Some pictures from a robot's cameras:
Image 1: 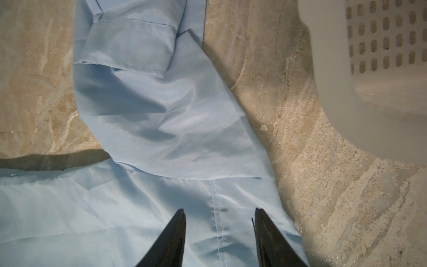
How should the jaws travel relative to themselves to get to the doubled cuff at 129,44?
left 9.8 cm, up 9.4 cm, forward 13.0 cm
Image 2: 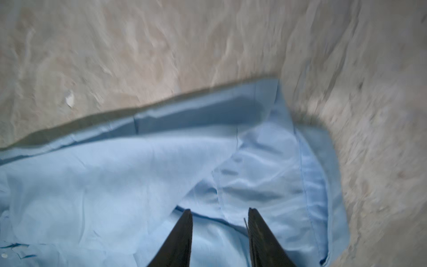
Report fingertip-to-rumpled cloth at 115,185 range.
~16.6 cm
